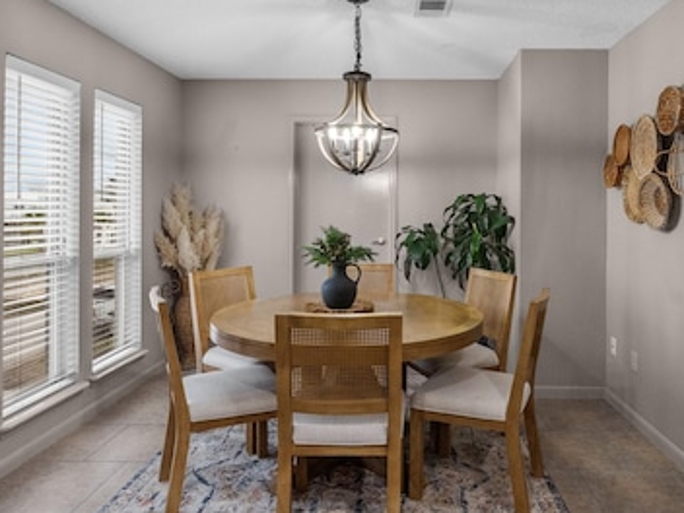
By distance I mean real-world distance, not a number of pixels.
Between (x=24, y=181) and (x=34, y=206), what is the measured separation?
156 millimetres

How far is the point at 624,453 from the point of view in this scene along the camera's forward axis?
3.02m

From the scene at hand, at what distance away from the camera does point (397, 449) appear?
219cm

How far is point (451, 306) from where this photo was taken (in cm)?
313

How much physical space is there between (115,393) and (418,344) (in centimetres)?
256

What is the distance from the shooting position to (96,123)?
3.79 m

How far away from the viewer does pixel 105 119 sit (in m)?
3.95

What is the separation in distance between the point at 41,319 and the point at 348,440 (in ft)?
6.73

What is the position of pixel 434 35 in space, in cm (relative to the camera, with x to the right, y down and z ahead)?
(60, -144, 354)

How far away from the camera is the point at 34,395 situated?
10.8ft

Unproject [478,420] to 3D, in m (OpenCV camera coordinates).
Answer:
(0.59, 0.69, 2.44)

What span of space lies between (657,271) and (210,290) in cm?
252

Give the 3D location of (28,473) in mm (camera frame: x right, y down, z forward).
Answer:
(-1506, 1035, 3034)

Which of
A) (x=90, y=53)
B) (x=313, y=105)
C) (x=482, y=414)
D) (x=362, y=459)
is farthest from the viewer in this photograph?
(x=313, y=105)

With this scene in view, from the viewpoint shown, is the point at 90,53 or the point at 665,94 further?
the point at 90,53

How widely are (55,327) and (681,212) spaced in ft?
11.5

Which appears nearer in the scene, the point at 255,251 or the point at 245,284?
the point at 245,284

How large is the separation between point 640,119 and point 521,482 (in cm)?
207

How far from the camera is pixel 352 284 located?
2879 mm

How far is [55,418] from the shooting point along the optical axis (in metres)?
3.41

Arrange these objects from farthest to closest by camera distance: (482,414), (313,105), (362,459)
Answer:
(313,105) → (362,459) → (482,414)

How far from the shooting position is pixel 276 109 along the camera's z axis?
4.91 meters

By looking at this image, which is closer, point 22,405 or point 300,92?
point 22,405
